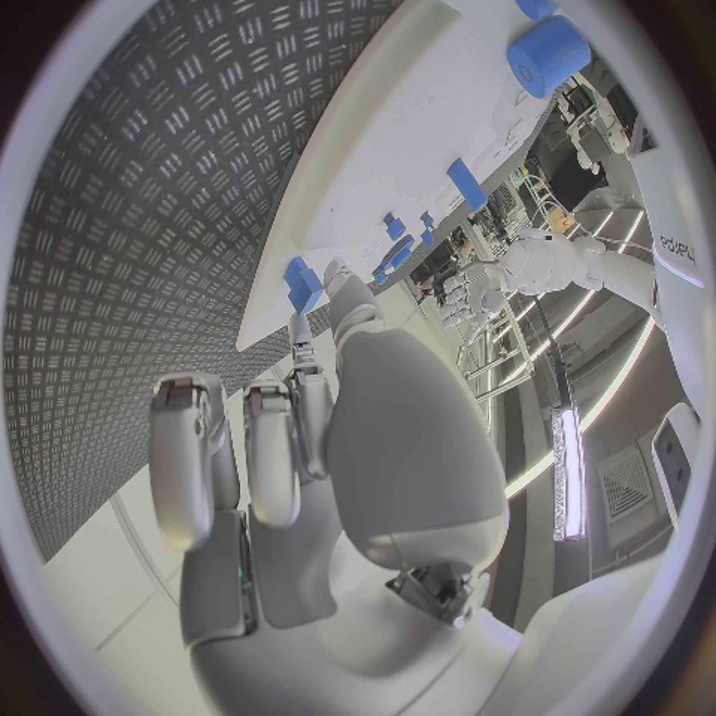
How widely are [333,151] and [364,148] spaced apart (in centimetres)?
1.2

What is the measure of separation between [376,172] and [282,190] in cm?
4.5

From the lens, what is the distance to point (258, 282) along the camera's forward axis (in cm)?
11.3

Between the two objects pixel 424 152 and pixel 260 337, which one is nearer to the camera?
pixel 424 152

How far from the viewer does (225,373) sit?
7.52 inches

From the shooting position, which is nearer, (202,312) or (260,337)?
(202,312)

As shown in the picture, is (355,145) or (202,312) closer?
(355,145)

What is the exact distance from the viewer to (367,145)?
0.06 metres

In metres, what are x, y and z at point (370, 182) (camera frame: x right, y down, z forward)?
(0.010, -0.069, 0.086)

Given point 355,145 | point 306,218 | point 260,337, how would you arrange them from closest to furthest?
point 355,145, point 306,218, point 260,337

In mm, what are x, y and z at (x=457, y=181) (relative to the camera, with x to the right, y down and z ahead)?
(84, -112, 124)

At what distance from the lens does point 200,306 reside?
9.4 cm

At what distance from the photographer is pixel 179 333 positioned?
0.09 m

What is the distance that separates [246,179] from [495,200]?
965mm

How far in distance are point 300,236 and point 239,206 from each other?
0.03m

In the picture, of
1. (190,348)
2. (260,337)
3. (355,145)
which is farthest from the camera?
(260,337)

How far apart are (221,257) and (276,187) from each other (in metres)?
0.04

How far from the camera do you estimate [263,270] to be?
106 millimetres

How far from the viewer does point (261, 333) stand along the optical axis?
17.9 cm

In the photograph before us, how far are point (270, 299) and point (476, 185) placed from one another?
17.3 centimetres

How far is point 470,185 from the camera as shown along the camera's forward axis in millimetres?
119

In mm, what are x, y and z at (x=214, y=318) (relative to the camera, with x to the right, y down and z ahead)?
(-88, -20, 112)

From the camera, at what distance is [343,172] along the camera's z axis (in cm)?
6.9
